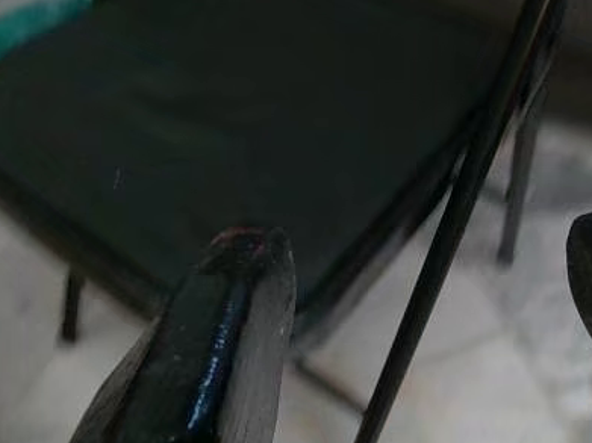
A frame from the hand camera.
Checking: how far is the point at (x=427, y=439) from my camera right now?
(a) 29 inches
(b) 16 inches
Answer:
(a) 29 inches
Checking: how far is the point at (x=185, y=215) from my camera right now?
(a) 43 inches
(b) 27 inches
(c) 17 inches
(d) 11 inches
Answer:
(c) 17 inches
Checking: how far is the point at (x=14, y=371) from my camera right now?
(a) 237 inches
(b) 125 inches
(c) 34 inches
(d) 66 inches
Answer:
(c) 34 inches
Checking: how far is the point at (x=208, y=223) from my camera right now?
(a) 8 inches
(b) 17 inches
Answer:
(b) 17 inches
Checking: how far is the point at (x=514, y=250) from my camera right now?
(a) 33 inches
(b) 65 inches
Answer:
(a) 33 inches
